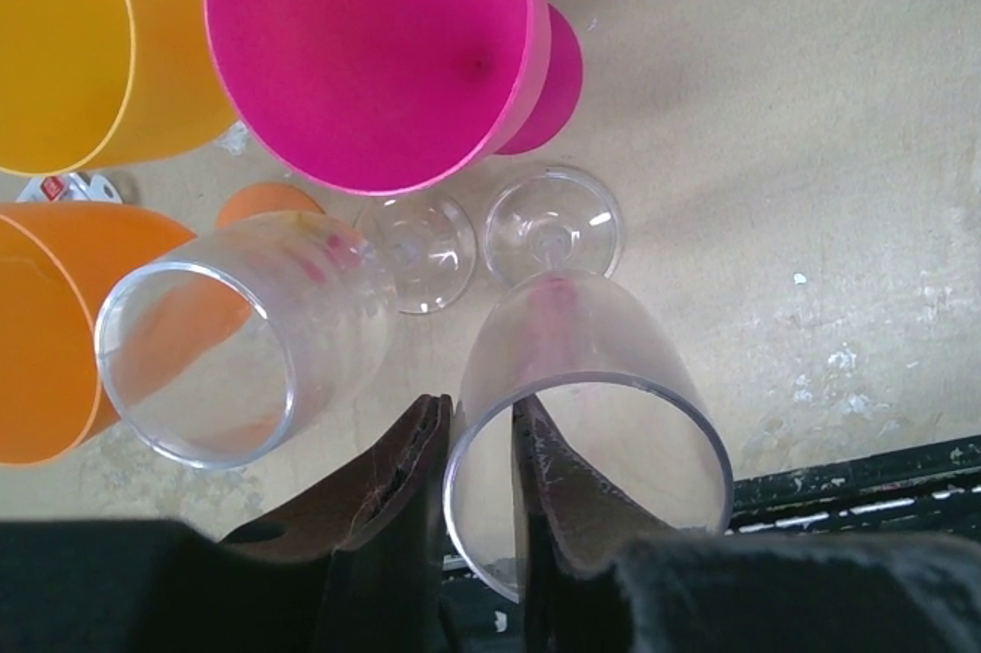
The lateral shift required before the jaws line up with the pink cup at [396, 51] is 0.034m left.
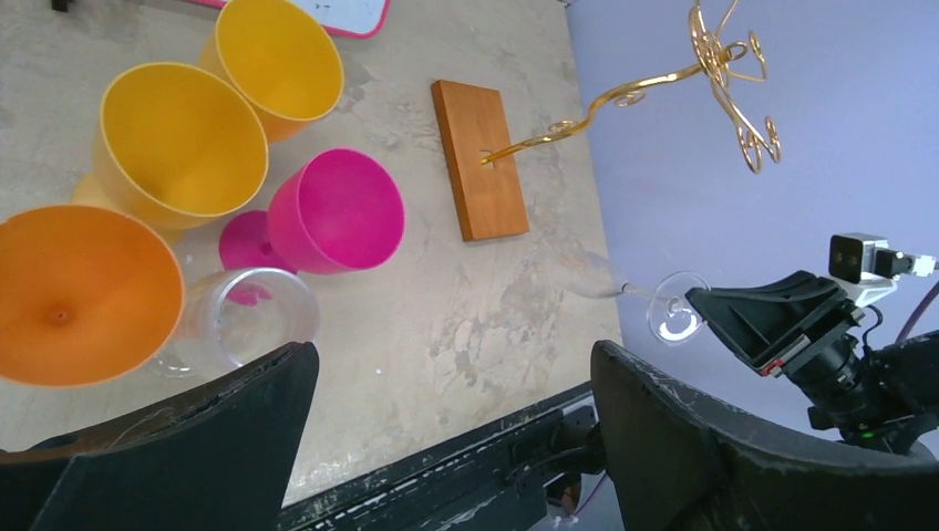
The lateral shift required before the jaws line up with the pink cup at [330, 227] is 0.113m left.
